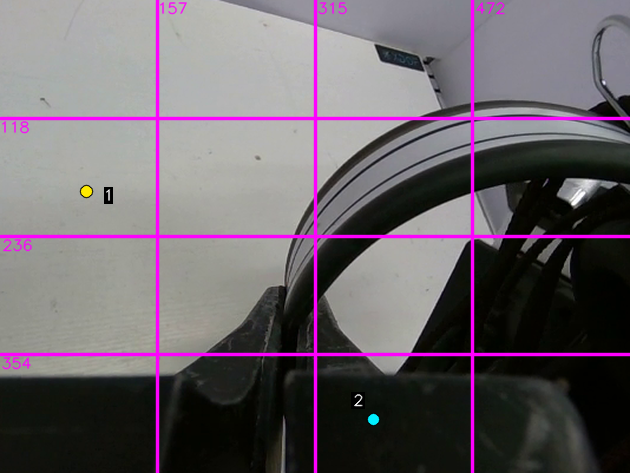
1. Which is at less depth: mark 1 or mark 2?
Mark 1 and mark 2 differ in depth, and the closer of them is mark 2.
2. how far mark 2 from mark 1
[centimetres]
Mark 1 lies at a distance from mark 2 of about 41.0 centimetres.
